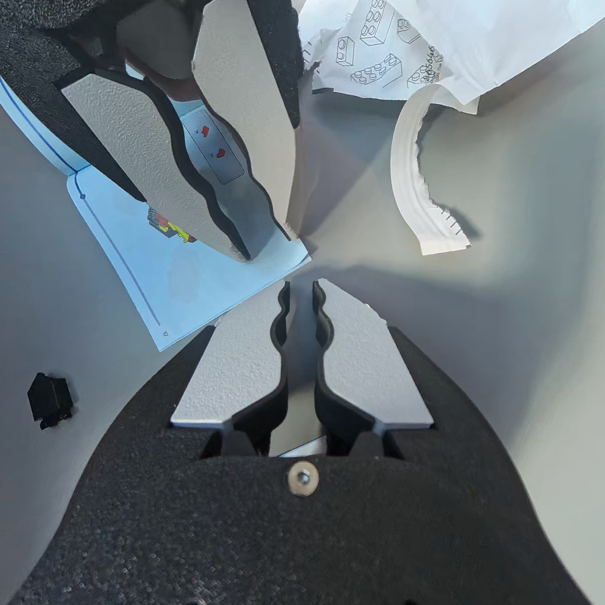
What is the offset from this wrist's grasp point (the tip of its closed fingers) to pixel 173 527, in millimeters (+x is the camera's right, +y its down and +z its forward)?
(-21, 48, -100)

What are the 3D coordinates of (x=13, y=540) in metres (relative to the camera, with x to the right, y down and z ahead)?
(-0.145, 0.119, 0.127)

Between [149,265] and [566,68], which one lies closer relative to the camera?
[149,265]

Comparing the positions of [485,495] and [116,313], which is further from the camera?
[116,313]

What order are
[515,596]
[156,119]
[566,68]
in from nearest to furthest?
1. [515,596]
2. [156,119]
3. [566,68]

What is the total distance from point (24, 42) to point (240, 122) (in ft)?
0.22

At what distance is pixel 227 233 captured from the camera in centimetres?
12.8

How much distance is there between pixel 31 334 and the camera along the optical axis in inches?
5.77

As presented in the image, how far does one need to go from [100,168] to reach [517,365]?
0.728 feet

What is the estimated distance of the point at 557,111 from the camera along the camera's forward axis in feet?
0.56

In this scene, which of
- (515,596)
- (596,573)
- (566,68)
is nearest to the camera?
(515,596)

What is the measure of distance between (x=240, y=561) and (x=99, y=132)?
0.14 meters

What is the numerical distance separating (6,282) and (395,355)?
22.1cm

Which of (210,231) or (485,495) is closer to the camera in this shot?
(485,495)

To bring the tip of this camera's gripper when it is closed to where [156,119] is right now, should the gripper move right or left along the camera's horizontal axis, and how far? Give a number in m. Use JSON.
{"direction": "left", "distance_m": 0.054}

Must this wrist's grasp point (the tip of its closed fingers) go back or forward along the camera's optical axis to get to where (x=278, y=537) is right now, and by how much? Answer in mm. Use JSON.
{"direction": "back", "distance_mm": 101}

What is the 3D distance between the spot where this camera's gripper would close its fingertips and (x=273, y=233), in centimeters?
3.9

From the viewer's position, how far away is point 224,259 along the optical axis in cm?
15.4

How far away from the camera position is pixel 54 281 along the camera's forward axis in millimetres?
152

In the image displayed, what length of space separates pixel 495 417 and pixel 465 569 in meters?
0.12

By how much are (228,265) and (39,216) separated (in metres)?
0.13

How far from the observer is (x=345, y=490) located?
4.8 cm

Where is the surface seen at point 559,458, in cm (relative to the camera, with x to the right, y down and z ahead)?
(13.2, 8.0, 13.1)

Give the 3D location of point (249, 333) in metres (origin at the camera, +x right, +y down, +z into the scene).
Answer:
(-0.019, 0.011, 0.090)

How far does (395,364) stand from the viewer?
0.08 m

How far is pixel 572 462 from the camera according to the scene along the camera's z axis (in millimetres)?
130

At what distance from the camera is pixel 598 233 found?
0.15 metres
